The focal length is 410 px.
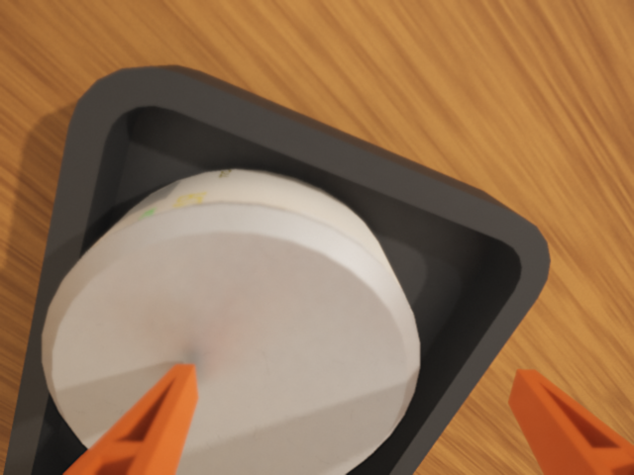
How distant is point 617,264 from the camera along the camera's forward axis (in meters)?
0.130

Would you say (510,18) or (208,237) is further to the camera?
(510,18)

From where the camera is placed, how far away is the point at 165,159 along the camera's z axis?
105mm

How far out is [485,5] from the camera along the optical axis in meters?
0.098

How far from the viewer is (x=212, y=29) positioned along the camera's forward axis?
96 millimetres

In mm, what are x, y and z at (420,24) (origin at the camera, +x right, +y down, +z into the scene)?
(25, -51, 99)

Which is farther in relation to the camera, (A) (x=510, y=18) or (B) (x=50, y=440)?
(B) (x=50, y=440)

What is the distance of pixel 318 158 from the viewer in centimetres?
9.0

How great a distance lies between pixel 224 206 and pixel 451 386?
0.085 metres

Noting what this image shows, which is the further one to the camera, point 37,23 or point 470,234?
point 470,234

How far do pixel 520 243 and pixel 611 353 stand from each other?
0.259 feet

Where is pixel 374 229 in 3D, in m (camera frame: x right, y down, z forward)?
(0.016, -0.002, 0.116)

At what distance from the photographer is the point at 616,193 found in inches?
4.74

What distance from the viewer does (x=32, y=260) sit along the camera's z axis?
0.382ft

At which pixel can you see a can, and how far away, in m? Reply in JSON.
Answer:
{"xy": [247, 325], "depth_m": 0.085}

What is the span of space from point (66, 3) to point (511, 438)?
0.197m

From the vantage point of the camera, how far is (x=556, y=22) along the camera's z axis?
101 millimetres
